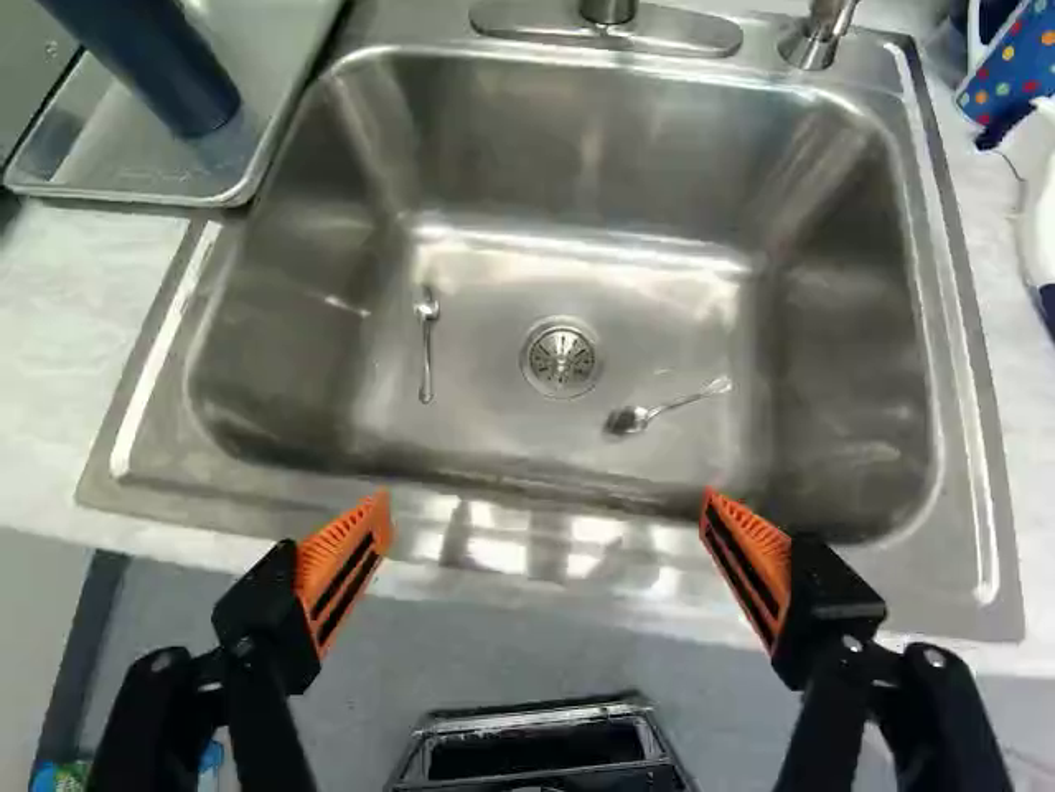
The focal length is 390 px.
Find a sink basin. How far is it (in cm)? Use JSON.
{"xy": [510, 353], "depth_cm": 51.7}
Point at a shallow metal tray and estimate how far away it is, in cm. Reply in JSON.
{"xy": [249, 159], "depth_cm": 32.8}
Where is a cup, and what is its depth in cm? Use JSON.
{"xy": [162, 68], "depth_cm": 28.7}
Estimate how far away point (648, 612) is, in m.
0.247
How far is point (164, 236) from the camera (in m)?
0.315
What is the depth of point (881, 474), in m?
0.293
